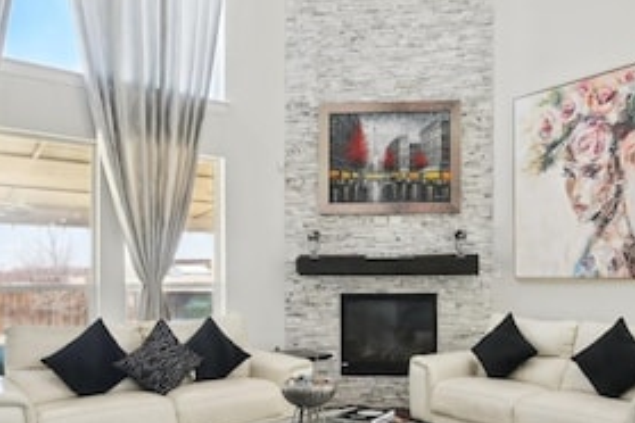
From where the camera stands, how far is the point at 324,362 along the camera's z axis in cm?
586

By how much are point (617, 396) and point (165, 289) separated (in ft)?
12.3

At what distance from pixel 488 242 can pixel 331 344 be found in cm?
180

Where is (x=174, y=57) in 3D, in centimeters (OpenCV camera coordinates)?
(-116, -127, 557)

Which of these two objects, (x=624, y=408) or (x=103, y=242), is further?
(x=103, y=242)

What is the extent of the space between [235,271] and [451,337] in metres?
2.12

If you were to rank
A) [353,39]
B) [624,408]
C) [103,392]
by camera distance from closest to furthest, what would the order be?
[624,408]
[103,392]
[353,39]

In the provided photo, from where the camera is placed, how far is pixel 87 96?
205 inches

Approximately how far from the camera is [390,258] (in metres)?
5.78

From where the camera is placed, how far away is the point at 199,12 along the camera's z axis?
582 cm

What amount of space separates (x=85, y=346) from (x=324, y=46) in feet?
11.9

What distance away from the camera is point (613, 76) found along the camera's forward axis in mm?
4769

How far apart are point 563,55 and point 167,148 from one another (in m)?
3.44

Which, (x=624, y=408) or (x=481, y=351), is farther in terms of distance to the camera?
(x=481, y=351)

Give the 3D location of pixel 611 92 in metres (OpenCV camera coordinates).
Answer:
(2.34, -0.94, 4.77)

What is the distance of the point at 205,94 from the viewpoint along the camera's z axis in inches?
223

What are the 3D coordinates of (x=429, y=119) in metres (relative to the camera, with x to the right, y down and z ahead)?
(1.11, -0.87, 5.99)

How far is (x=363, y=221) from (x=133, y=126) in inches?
86.2

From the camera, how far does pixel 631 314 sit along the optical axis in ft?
14.9

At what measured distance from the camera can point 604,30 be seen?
16.2ft

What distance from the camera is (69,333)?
14.6 ft

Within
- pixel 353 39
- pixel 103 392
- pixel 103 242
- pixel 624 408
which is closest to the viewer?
pixel 624 408

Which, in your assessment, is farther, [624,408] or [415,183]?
[415,183]
